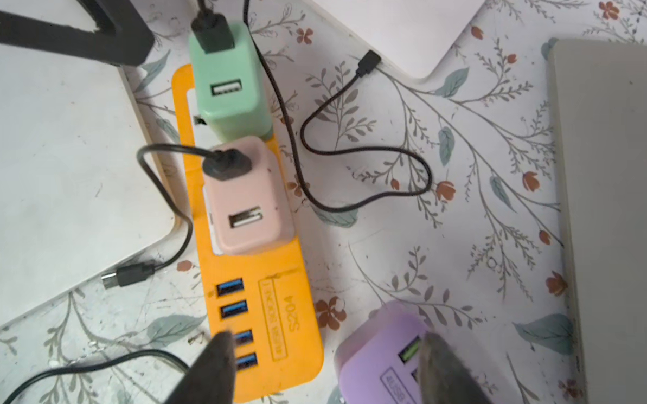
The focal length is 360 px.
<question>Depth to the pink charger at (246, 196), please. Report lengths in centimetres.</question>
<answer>13.9 cm</answer>
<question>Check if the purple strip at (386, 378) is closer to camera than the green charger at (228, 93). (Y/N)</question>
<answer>N</answer>
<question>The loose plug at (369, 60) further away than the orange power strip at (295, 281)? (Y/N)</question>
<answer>Y</answer>
